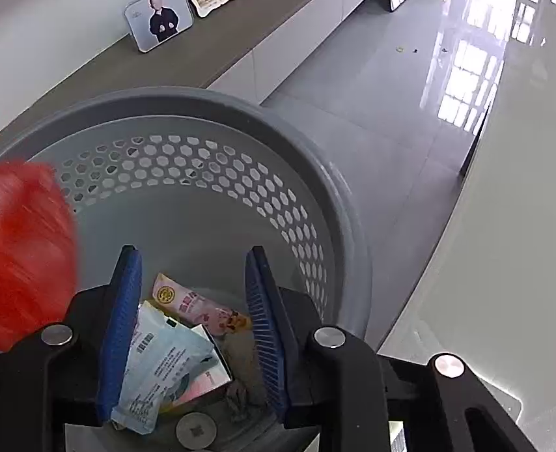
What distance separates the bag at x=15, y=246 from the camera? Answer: Approx. 13.9 centimetres
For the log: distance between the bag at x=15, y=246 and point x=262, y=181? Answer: Approx. 16.8 centimetres
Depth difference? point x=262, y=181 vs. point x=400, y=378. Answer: Approx. 18.8 centimetres
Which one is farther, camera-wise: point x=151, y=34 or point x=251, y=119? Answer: Point x=151, y=34
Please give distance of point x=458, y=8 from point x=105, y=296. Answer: Approx. 221.3 centimetres
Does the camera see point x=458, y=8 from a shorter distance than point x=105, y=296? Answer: No
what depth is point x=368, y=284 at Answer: Approx. 17.9 centimetres
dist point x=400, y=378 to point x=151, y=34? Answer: Approx. 91.6 centimetres
